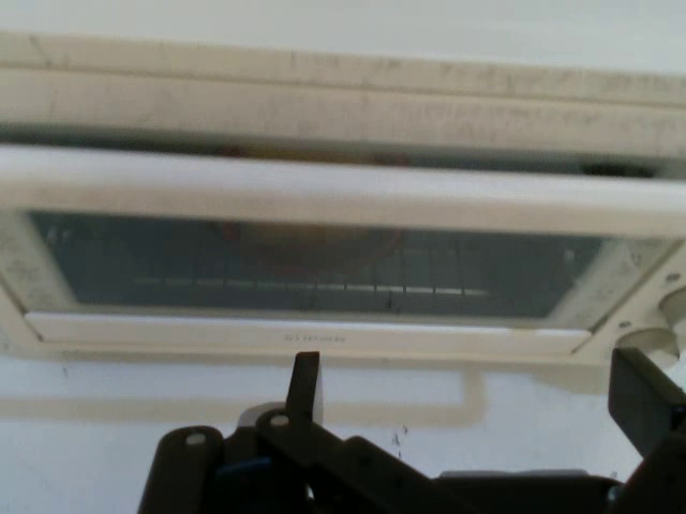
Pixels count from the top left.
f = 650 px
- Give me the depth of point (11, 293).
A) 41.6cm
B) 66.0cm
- A
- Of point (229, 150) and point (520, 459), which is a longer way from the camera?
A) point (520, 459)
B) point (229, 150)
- A
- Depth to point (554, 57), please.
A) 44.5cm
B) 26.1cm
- B
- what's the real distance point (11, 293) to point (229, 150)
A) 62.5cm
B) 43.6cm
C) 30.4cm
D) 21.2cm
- D
